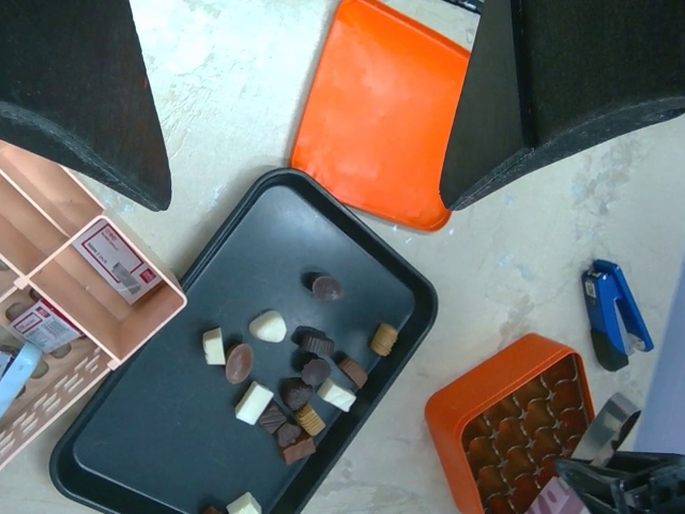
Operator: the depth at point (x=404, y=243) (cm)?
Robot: 49.5
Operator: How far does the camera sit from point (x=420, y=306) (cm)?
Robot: 50.7
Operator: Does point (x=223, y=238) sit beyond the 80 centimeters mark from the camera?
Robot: No.
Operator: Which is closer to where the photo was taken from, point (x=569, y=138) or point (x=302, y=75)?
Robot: point (x=569, y=138)
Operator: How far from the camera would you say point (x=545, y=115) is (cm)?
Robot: 8.9
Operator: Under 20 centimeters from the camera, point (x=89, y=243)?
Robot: No.
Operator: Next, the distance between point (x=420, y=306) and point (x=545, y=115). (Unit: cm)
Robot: 42.8
